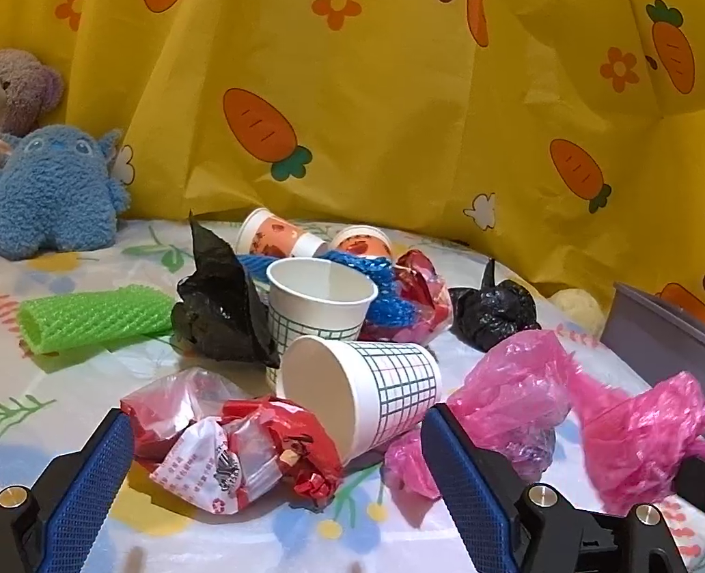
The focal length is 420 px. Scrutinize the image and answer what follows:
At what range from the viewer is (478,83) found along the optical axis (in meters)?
0.502

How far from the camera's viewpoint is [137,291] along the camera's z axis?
296mm

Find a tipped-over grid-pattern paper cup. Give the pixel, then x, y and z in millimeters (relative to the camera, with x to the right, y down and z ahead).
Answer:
[369, 393], at (9, 50, 191)

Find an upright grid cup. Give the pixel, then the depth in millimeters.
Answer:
(318,304), 222 millimeters

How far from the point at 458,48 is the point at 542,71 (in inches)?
9.49

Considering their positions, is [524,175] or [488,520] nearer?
[488,520]

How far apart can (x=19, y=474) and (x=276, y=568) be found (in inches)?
5.21

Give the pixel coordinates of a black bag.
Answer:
(225,307)

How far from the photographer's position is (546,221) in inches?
27.48

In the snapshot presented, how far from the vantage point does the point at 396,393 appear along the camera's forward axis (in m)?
0.205

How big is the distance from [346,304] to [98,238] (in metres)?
0.347

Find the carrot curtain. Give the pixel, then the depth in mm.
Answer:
(352, 75), 538 mm

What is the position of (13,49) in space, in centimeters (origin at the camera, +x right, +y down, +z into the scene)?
(-48.9, -37.9, 39.5)

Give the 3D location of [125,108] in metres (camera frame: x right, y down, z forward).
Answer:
(-0.309, -0.260, 0.486)

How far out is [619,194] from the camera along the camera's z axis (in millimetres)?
682

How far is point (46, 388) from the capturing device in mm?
201

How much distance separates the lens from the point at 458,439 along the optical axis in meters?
0.095

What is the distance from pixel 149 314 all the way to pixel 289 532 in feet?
0.636

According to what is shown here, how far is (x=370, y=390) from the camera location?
19.2 centimetres

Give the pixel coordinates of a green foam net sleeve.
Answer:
(92, 317)

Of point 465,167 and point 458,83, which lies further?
point 465,167

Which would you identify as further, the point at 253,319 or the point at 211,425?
the point at 253,319

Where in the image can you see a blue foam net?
(369, 273)
